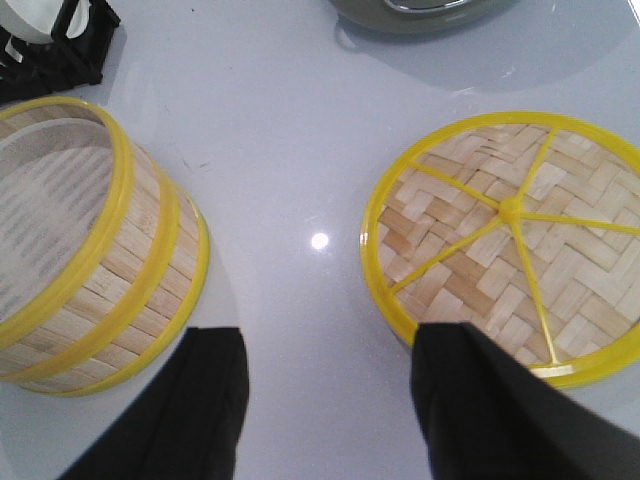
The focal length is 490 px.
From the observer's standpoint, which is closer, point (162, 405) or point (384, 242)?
point (162, 405)

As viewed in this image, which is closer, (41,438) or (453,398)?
(453,398)

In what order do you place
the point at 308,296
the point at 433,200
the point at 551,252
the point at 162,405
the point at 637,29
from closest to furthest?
the point at 162,405 → the point at 551,252 → the point at 433,200 → the point at 308,296 → the point at 637,29

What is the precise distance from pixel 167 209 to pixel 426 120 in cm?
24.6

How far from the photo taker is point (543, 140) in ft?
1.258

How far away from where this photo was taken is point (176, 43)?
632 mm

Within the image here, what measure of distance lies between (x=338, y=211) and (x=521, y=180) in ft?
0.499

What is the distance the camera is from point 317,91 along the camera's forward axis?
20.39 inches

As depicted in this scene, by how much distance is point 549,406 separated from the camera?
76mm

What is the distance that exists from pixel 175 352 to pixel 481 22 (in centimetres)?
50.2

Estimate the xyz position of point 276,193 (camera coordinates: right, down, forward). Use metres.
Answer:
(-0.038, -0.033, 0.467)

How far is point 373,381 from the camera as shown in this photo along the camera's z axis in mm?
356

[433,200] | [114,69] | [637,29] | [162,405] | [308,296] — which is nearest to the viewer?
[162,405]

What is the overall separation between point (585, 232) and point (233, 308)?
273mm

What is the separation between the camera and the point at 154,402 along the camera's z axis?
8.4cm

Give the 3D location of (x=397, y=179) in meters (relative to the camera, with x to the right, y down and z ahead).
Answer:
(0.067, -0.041, 0.409)

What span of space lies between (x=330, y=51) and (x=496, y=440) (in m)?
0.518

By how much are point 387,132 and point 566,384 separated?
10.25 inches

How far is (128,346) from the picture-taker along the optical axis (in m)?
0.372

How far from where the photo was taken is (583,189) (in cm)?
34.8

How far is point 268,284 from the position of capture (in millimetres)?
421

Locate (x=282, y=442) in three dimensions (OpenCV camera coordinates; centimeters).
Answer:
(-2.4, 15.3, 35.3)

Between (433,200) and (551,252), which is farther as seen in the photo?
(433,200)
